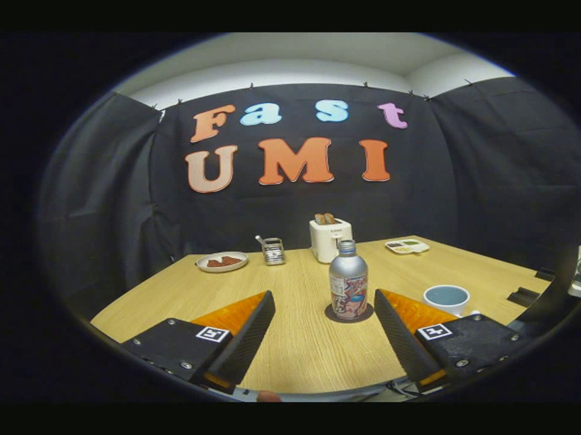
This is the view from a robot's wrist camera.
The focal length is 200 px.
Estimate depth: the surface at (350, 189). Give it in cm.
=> Seen from the camera, the surface at (350, 189) lies at a depth of 88.8 centimetres.
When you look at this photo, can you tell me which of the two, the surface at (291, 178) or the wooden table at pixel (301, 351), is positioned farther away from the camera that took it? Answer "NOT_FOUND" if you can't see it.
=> Of the surface at (291, 178) and the wooden table at pixel (301, 351), the one farther from the camera is the surface at (291, 178).
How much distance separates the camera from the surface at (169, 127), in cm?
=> The surface at (169, 127) appears at a camera distance of 89.6 centimetres.
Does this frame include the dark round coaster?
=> Yes
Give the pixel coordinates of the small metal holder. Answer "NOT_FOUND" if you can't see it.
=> (273, 251)
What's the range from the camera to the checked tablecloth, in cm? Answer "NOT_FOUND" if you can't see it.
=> NOT_FOUND
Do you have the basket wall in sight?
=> No
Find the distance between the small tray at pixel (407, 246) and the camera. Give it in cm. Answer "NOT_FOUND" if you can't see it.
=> The picture puts the small tray at pixel (407, 246) at a depth of 67.8 centimetres.
